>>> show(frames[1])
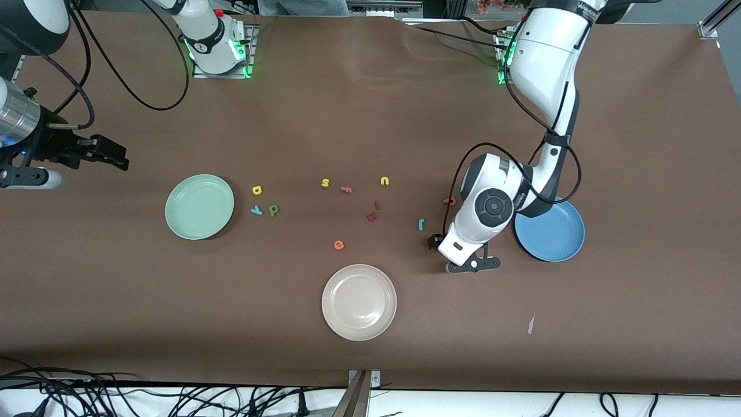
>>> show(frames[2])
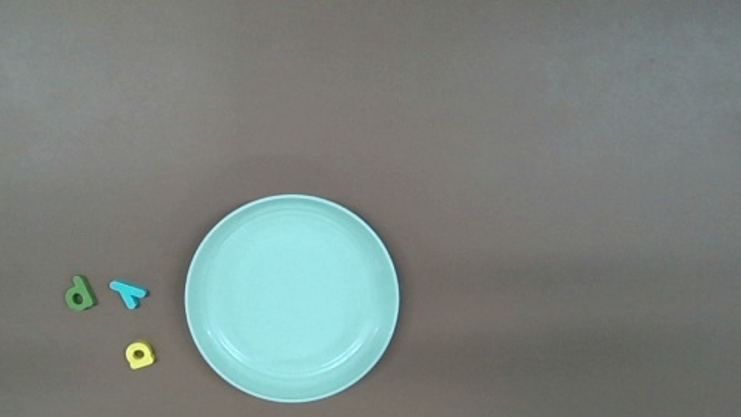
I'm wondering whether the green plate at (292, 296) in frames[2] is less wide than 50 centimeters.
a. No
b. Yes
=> b
